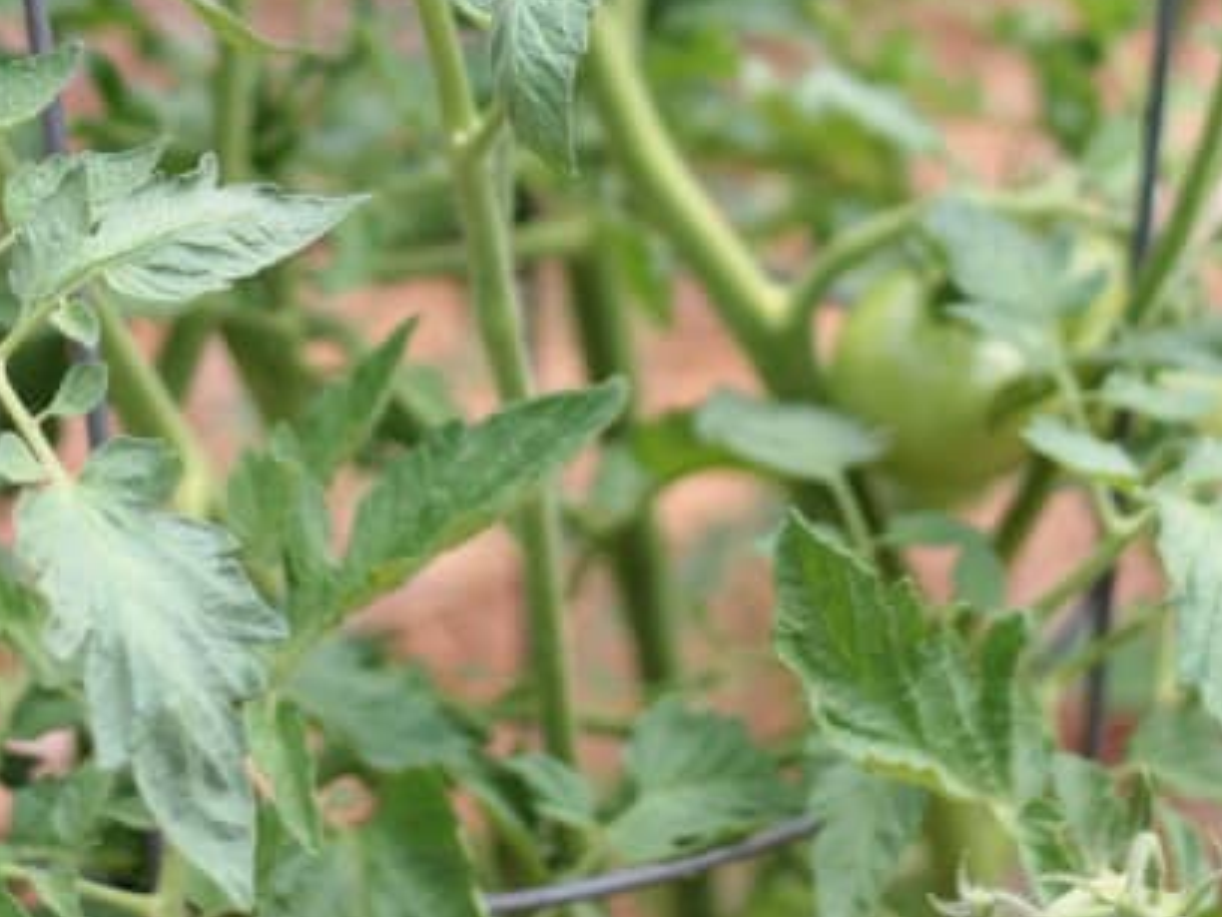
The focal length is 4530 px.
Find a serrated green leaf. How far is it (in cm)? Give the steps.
Position in the image: (157, 645)
Edge pixels: (97, 454), (247, 903)
Size in the image = √((247 − 97)² + (903 − 454)²) = 473 px
True size ≈ 8.3 cm
Depth = focal length × true size / size in the image = 4530 × 8.3 / 473 = 79.5 cm
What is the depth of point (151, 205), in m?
0.85
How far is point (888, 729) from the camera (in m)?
0.92
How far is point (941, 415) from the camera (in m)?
1.16
